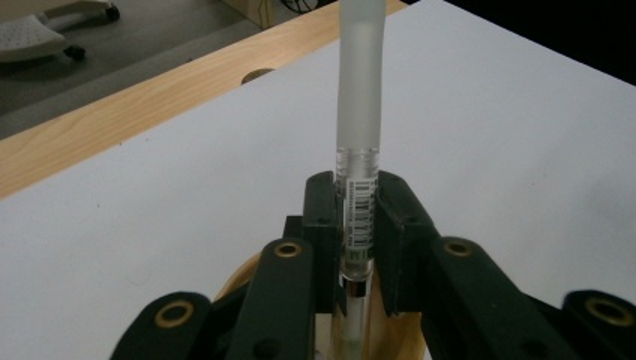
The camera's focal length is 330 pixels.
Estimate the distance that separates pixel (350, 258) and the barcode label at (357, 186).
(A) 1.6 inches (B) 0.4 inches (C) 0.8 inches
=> C
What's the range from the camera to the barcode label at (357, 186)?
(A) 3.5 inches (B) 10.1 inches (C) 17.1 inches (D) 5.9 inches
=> A
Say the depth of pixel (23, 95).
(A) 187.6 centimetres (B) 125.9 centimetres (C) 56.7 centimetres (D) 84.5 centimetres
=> B
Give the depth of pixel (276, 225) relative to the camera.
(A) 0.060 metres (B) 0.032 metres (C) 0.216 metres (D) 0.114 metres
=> C
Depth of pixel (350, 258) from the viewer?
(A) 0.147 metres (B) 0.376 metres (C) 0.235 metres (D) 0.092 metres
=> D
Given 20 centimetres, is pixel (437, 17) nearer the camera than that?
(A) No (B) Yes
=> A
